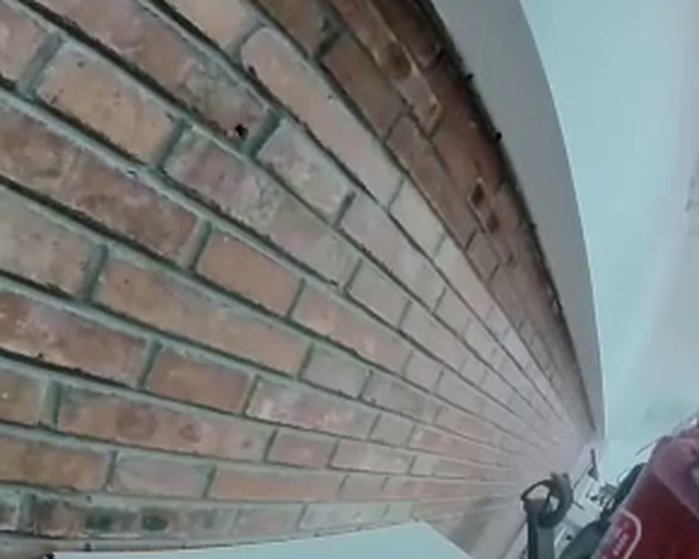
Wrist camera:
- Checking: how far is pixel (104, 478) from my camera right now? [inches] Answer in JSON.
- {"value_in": 11.7}
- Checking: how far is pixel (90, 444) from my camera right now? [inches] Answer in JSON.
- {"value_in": 11.3}
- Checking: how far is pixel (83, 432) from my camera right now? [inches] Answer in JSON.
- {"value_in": 11.1}
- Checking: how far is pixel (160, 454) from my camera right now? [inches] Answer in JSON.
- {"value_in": 13.2}
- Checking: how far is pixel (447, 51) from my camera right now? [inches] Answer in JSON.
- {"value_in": 18.6}
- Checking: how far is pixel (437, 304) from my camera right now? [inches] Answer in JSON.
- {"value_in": 23.3}
